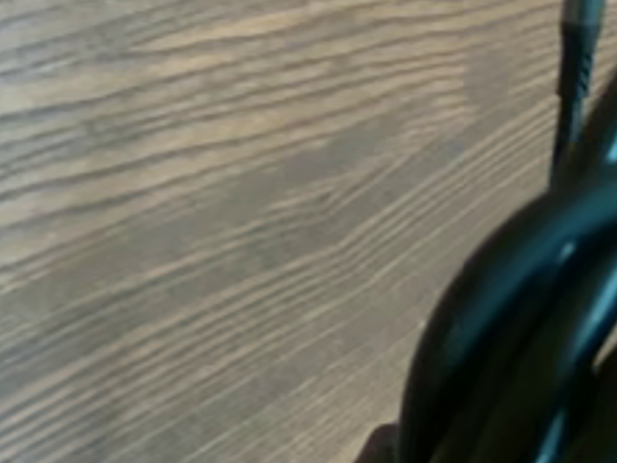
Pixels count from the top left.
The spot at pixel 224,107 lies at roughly 33.2 centimetres from the camera.
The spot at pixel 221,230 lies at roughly 32.7 centimetres from the camera.
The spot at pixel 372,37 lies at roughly 38.5 centimetres from the camera.
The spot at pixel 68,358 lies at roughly 28.8 centimetres from the camera.
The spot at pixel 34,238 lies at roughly 28.5 centimetres from the camera.
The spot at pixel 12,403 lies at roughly 27.7 centimetres from the camera.
